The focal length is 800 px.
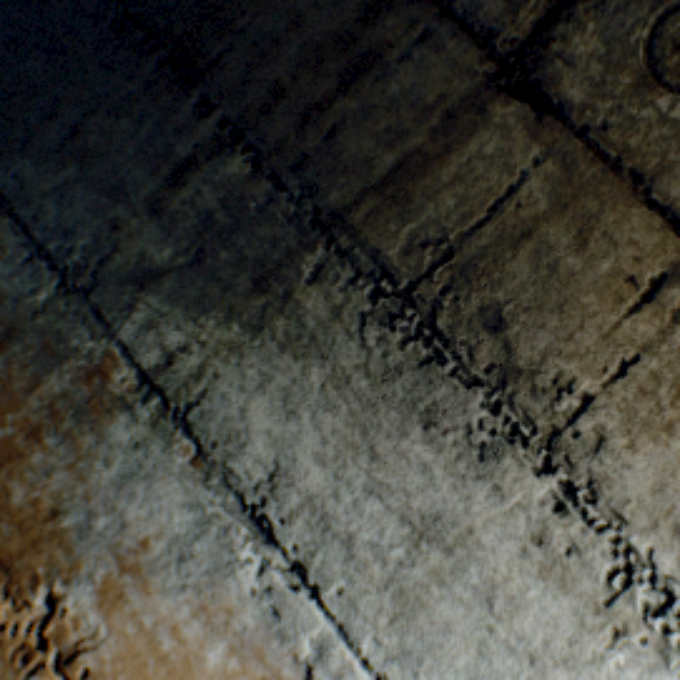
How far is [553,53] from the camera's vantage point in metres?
1.02

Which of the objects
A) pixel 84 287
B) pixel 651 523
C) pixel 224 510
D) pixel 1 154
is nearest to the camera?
pixel 651 523

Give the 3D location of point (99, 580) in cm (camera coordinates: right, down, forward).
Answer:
(-31, 33, 120)

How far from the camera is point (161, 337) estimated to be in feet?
4.00

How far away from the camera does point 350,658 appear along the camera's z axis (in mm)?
1042

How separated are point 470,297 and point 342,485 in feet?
0.98

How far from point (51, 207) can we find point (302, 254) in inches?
16.4

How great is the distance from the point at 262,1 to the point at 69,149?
0.37 m

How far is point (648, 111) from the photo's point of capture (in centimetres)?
95

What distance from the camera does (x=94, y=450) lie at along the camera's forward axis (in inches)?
48.7

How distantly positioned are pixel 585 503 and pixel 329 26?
0.75 m

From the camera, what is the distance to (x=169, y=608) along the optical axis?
3.79 ft

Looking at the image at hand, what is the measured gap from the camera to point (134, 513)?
1.20 meters

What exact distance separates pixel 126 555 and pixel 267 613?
0.22m

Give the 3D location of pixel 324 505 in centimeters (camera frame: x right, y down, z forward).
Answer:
(-1, 22, 109)

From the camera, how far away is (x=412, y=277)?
1080 mm

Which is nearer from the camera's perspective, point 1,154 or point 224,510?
point 224,510

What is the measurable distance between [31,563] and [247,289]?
49cm

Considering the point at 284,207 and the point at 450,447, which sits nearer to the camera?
the point at 450,447

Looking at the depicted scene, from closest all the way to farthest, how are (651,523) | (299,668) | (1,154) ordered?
(651,523)
(299,668)
(1,154)

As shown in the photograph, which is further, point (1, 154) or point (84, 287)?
point (1, 154)

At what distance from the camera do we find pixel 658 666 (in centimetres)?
89

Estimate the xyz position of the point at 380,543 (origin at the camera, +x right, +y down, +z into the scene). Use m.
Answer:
(0.06, 0.26, 1.05)
